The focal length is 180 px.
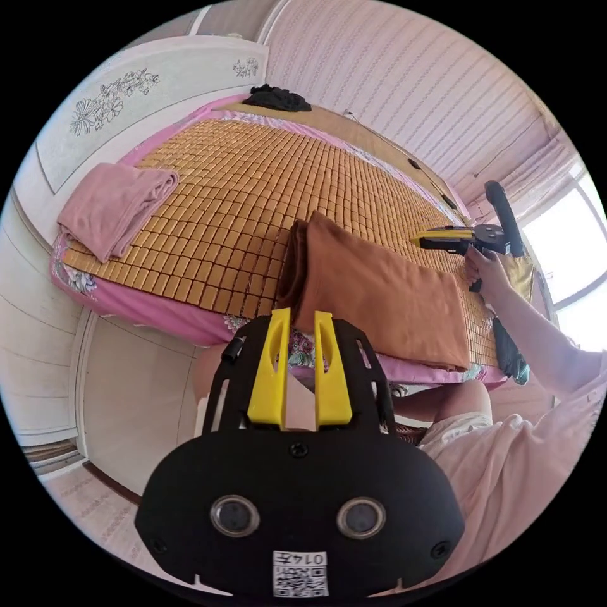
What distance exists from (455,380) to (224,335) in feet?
2.47

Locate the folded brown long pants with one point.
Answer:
[379, 291]

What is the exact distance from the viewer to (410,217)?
2.113 ft

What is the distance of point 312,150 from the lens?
0.59 m

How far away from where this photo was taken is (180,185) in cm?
34.7

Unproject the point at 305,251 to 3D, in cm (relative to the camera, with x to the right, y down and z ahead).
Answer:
(-0.2, -11.7, 34.6)

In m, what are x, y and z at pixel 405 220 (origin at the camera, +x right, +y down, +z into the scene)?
(0.413, -0.371, 0.618)

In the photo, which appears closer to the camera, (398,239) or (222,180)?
(222,180)

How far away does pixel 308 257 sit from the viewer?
1.104 feet

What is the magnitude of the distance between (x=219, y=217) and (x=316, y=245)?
0.776ft

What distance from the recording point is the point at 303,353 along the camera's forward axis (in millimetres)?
342

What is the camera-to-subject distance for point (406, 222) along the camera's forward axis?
61.3cm

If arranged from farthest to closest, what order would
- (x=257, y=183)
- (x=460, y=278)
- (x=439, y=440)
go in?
(x=460, y=278) → (x=257, y=183) → (x=439, y=440)

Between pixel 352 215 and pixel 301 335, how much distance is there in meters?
0.40

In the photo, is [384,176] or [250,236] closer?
[250,236]

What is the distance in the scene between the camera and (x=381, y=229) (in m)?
0.53

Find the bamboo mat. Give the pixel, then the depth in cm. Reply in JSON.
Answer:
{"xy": [253, 171], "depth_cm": 43.7}

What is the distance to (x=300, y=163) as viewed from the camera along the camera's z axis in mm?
514

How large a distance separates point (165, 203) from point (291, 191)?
1.144ft
